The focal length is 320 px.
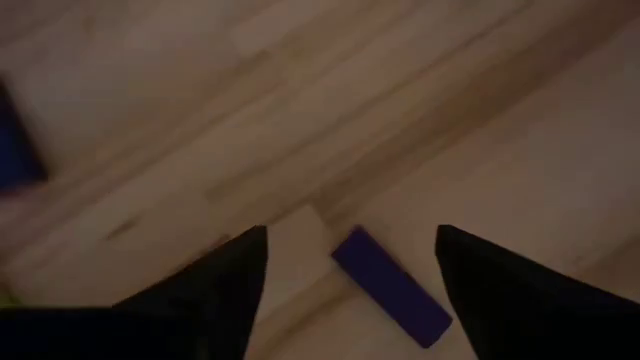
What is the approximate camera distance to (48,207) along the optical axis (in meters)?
0.184

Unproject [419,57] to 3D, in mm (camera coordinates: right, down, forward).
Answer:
(62, -80, 204)

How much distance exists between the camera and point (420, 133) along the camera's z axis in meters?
0.200

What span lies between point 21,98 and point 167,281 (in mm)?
201

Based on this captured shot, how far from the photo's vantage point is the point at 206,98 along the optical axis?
194 mm

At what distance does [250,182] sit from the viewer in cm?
19.2

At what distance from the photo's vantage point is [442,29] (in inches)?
8.14

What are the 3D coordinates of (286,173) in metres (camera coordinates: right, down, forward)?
(-0.021, -0.006, 0.193)

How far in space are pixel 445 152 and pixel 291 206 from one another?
10.0cm

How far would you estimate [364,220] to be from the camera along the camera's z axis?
0.194 m

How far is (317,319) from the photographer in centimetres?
18.8

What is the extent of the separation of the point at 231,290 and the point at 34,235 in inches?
7.06

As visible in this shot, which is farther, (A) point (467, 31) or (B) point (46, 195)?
(A) point (467, 31)

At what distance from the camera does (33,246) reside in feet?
0.598

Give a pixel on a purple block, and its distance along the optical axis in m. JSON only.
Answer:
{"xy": [389, 285], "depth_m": 0.179}

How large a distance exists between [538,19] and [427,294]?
0.631 feet
